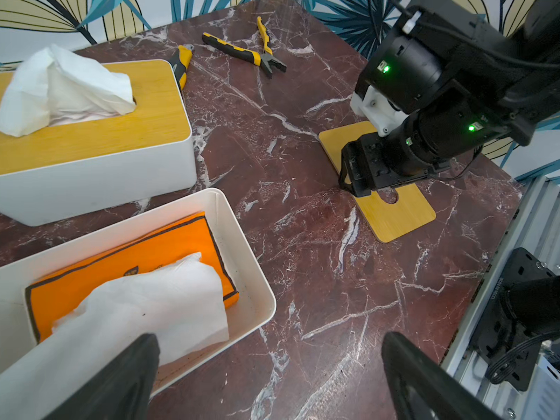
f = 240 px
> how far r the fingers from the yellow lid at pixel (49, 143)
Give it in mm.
My estimate: 270 mm.
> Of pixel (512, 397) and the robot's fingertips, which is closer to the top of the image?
The robot's fingertips are nearer the top of the image than pixel (512, 397).
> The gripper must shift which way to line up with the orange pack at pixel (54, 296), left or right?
My answer: left.
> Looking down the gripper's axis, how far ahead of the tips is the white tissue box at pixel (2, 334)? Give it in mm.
About 64 mm.
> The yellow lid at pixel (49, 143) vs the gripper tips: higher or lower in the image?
The yellow lid at pixel (49, 143) is higher in the image.
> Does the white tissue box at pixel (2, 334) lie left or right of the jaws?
Should be left.
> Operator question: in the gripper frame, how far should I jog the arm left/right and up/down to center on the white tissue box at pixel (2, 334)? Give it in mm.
Go 214 mm to the left and 81 mm down.
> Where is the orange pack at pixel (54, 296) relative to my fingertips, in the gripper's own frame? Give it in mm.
Measured from the fingertips in the tool frame, the orange pack at pixel (54, 296) lies 173 mm to the left, 56 mm down and 77 mm forward.
